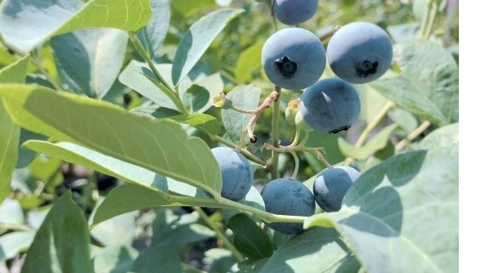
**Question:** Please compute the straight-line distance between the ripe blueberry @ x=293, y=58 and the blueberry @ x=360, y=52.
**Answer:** 0.6 inches.

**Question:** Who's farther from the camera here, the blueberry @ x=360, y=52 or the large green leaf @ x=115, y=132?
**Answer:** The blueberry.

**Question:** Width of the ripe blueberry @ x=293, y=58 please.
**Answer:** 0.6 inches.

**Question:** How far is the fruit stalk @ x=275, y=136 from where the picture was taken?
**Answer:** 9.0 inches.

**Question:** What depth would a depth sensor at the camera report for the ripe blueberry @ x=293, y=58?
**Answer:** 8.2 inches.

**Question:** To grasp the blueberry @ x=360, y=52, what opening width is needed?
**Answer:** 0.6 inches.

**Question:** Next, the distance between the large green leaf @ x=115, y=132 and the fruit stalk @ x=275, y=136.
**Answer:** 2.6 inches.

